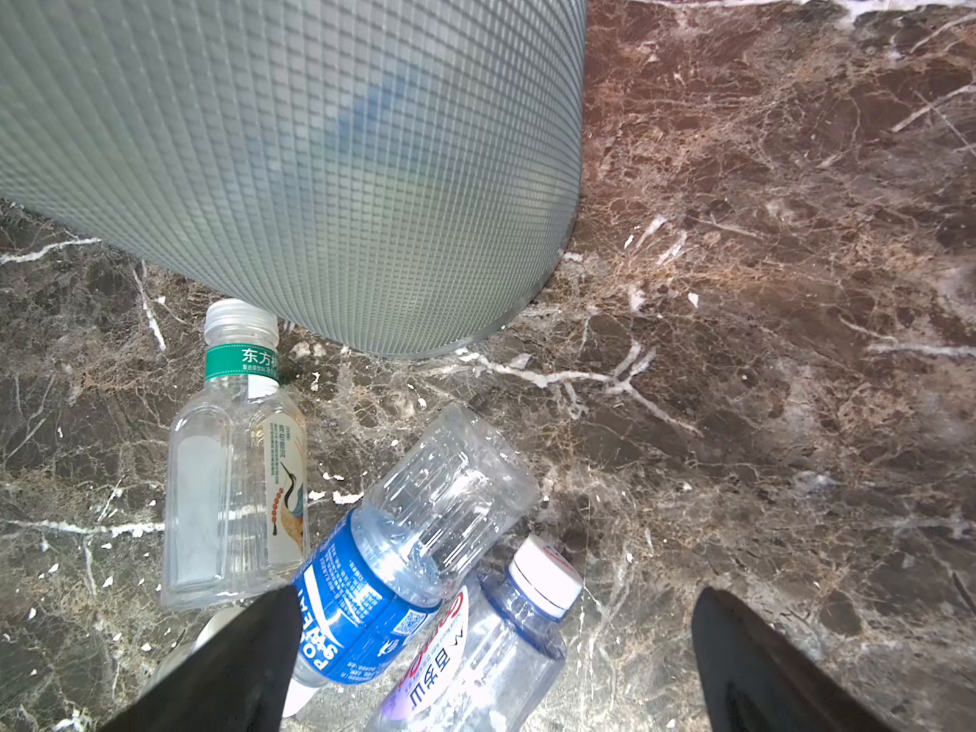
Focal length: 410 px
If you had to nudge the green-collared bottle @ (x=236, y=489) into the gripper's reach, which direction, right or left, in the camera frame would you nudge it?
right

Measuring horizontal pixel position from the image's left edge, is the green-collared bottle @ (x=236, y=489) nearer to that edge than the white-capped bottle @ (x=484, y=672)?
yes

